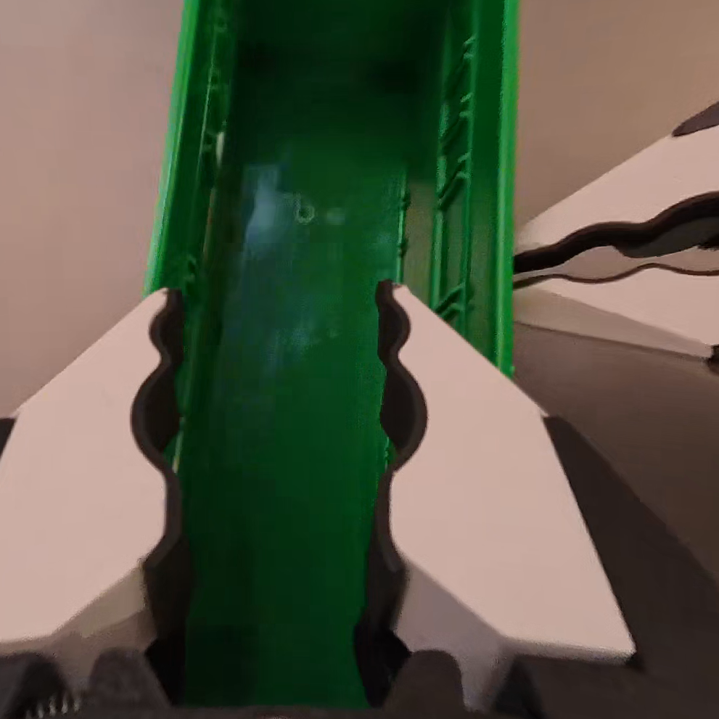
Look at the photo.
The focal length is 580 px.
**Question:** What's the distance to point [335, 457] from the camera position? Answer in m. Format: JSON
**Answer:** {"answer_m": 0.205}

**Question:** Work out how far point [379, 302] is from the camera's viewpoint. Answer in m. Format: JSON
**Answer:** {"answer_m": 0.146}

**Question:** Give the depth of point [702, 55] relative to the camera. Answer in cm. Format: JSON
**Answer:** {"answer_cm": 36.5}

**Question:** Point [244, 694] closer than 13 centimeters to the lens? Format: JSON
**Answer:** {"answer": false}

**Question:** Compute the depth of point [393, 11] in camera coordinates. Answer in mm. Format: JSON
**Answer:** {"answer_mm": 241}

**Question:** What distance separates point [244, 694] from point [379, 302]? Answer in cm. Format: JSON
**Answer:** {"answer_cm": 13.2}

